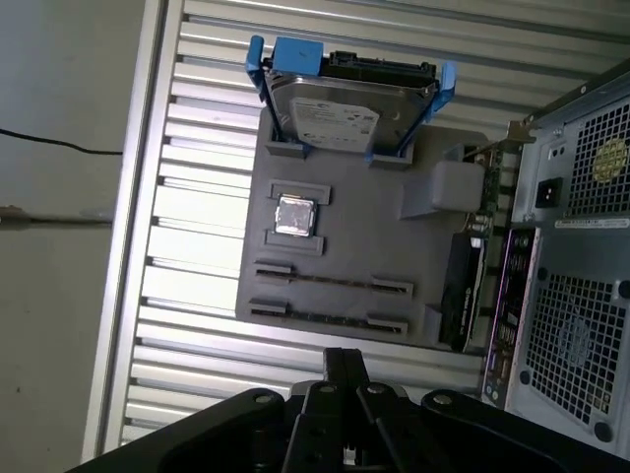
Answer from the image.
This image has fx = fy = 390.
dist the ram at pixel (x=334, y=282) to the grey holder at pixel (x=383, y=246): 5.7 cm.
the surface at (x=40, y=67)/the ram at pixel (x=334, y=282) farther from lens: The surface at (x=40, y=67).
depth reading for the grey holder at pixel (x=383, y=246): 36.5 cm.
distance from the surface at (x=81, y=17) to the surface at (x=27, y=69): 23.4 cm.
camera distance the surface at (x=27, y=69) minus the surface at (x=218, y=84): 82.7 cm.
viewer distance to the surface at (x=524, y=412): 29.4 cm.
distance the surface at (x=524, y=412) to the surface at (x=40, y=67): 151.9 cm.
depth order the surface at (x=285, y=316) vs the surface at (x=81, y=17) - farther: The surface at (x=81, y=17).
